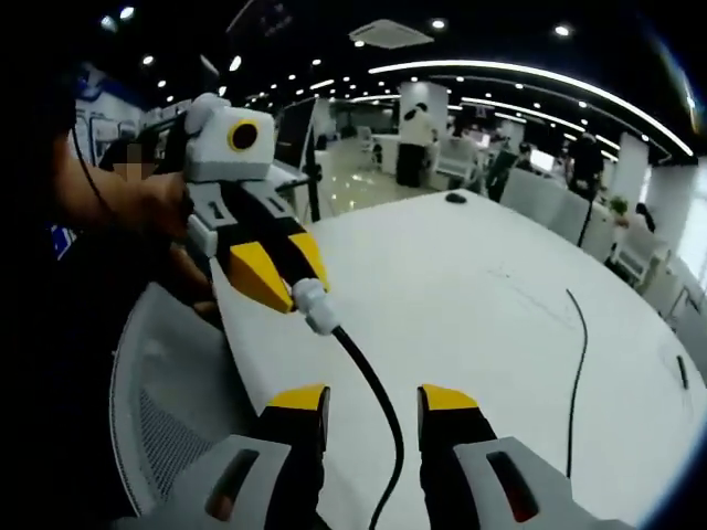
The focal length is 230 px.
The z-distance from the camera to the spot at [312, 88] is 461.2cm.
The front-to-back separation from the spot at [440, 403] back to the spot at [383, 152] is 388.2cm.
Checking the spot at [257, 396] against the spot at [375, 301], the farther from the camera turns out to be the spot at [375, 301].
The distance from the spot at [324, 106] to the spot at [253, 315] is 620.5cm.
